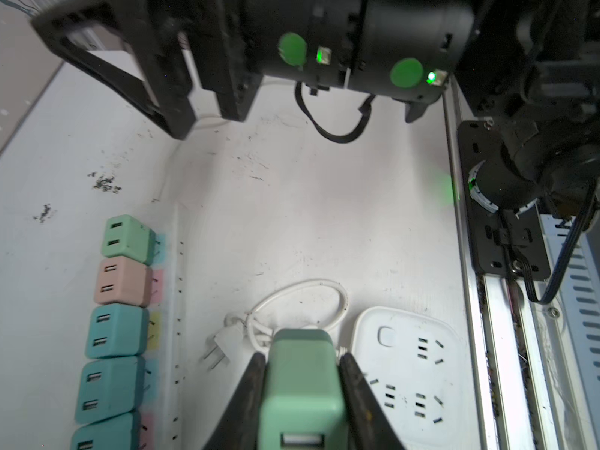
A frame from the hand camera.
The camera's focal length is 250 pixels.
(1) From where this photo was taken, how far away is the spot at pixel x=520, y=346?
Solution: 25.6cm
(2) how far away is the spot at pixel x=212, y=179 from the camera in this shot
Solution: 36.2cm
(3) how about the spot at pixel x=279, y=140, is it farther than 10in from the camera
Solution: yes
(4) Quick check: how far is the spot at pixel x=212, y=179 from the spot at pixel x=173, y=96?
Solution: 25.3cm
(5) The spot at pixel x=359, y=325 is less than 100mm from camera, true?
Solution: no
